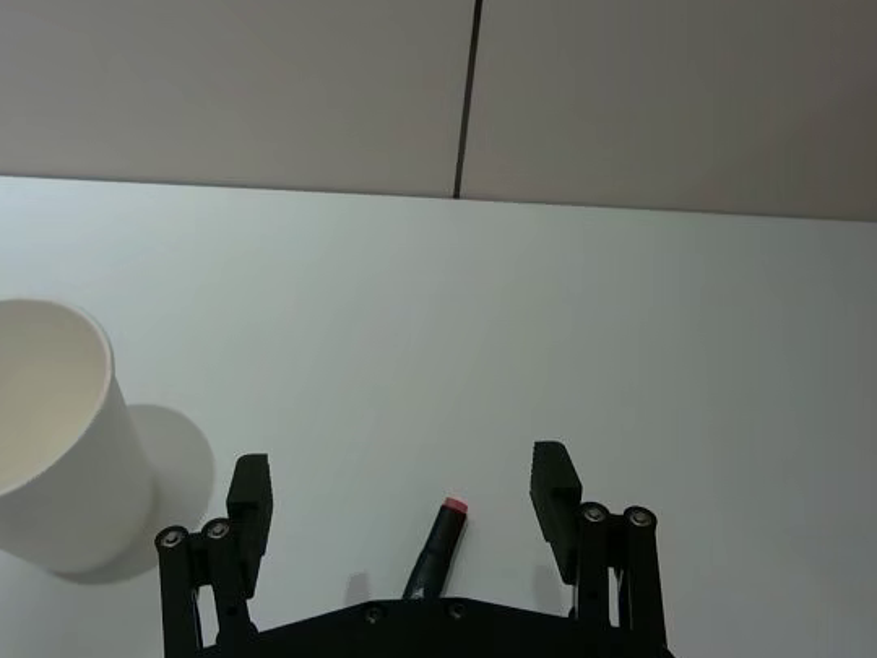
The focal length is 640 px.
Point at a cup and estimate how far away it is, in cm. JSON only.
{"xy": [5, 437], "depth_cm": 28.7}
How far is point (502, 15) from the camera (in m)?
0.362
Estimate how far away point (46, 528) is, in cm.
24.0
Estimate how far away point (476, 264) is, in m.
0.434
